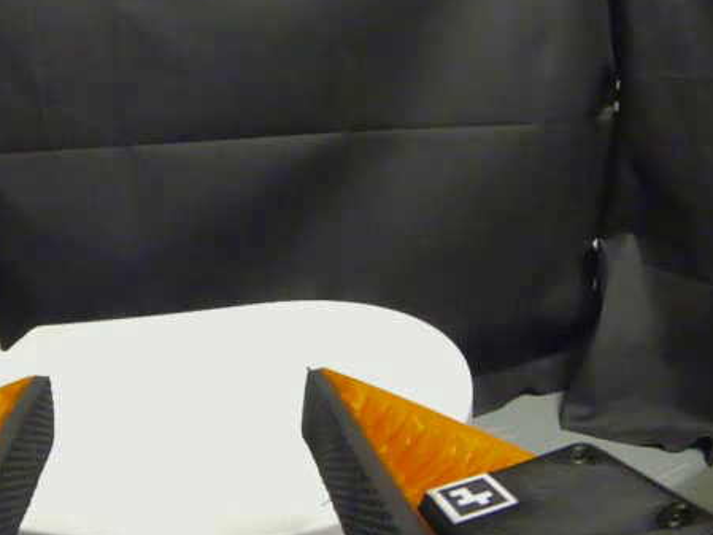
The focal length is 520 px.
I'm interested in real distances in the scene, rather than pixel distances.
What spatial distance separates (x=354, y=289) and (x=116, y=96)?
0.51m

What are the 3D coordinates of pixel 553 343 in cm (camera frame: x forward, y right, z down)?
(101.8, 41.6, 19.2)

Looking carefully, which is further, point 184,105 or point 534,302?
point 534,302

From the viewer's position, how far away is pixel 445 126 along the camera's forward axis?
2.589ft

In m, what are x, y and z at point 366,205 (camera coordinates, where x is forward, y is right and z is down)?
(0.802, 0.016, -0.107)

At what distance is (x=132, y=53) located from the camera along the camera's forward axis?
0.63m

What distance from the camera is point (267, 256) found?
0.79 metres

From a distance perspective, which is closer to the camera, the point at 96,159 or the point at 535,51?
the point at 96,159

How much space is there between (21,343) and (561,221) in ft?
2.85

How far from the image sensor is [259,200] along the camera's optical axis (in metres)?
0.76

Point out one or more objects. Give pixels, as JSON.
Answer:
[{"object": "closed toilet lid", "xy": [197, 440]}]

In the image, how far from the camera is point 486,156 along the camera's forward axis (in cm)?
82.6

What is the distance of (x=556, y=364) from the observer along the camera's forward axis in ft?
3.32

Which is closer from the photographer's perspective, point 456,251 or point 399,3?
point 399,3

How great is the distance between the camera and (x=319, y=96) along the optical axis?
72.3 cm

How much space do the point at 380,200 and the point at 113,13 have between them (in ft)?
1.70

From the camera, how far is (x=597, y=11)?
0.80 metres

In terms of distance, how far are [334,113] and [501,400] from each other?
67.8 cm
